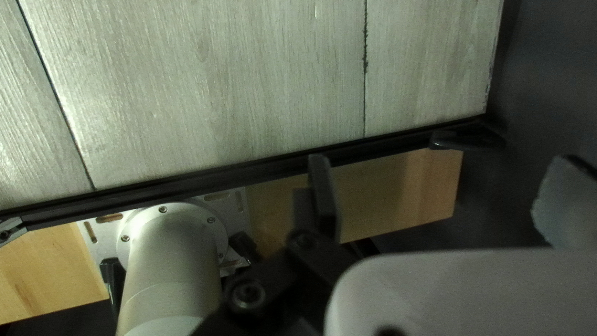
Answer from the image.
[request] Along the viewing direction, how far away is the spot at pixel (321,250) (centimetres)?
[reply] Around 10.5 centimetres
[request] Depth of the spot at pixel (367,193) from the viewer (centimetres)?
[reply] Around 47.8 centimetres
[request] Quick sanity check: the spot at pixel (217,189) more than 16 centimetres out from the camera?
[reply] Yes
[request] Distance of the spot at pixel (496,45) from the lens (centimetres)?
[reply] Around 42.4 centimetres
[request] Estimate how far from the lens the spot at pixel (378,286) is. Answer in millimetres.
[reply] Around 77 millimetres
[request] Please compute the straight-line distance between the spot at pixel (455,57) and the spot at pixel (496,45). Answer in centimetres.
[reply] Around 5.0 centimetres
